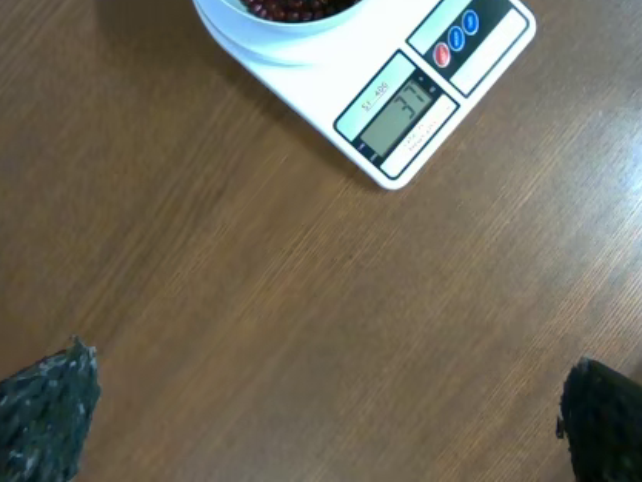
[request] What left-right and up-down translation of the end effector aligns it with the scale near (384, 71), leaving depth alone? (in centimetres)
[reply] right: 3.0; up: 0.7
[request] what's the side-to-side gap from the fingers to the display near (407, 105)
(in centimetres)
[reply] right: 4.5
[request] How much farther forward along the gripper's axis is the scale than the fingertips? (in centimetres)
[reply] 26.1
